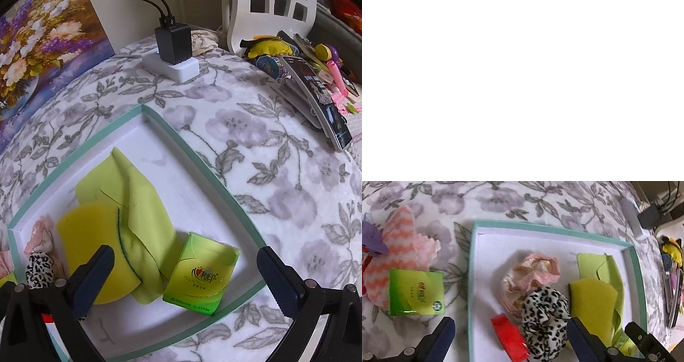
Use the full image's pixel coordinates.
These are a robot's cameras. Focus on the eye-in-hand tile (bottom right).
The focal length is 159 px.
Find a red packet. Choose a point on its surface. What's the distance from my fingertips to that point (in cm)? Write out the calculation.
Where the fingertips would meet: pixel (509, 317), depth ≈ 13.1 cm
Red packet: pixel (510, 338), depth ≈ 13.2 cm
Forward = object depth − fingertip depth = 13.2 − 13.1 = 0.1 cm
Right of the fingertips ≈ 0.1 cm
Down from the fingertips ≈ 2.0 cm
Distance = √(forward² + right² + down²) = √(0.1² + 0.1² + 2.0²) = 2.0 cm
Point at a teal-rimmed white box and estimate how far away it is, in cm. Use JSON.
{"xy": [635, 263], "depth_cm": 23.4}
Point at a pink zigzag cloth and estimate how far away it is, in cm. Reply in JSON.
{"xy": [404, 243], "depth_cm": 15.2}
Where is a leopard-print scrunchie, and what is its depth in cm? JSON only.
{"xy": [545, 326], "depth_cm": 14.4}
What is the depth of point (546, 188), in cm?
26.3
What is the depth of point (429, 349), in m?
0.072
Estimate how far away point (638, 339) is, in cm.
12.5
